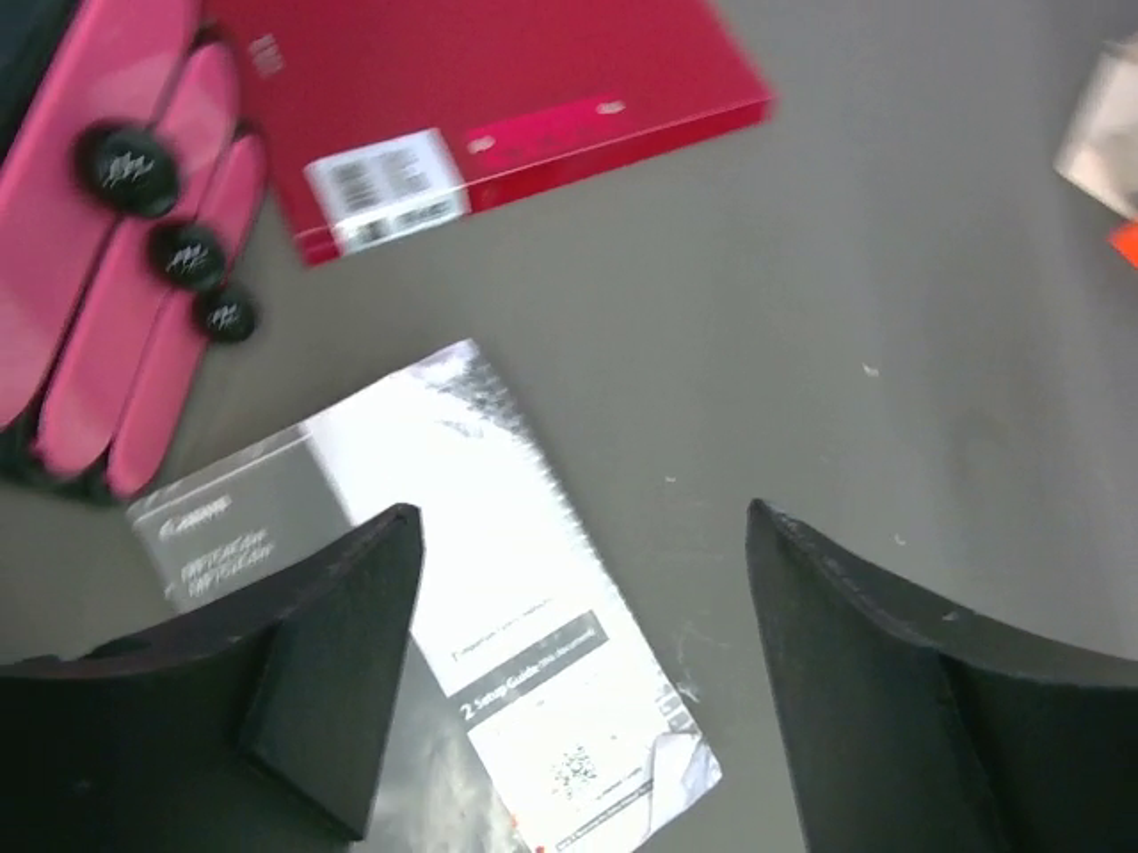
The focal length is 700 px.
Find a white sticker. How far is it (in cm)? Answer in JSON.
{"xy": [388, 191], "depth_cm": 38.1}
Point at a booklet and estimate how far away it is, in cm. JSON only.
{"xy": [594, 754], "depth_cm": 33.6}
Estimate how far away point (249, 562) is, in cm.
32.4
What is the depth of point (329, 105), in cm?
39.0
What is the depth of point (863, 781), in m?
0.08
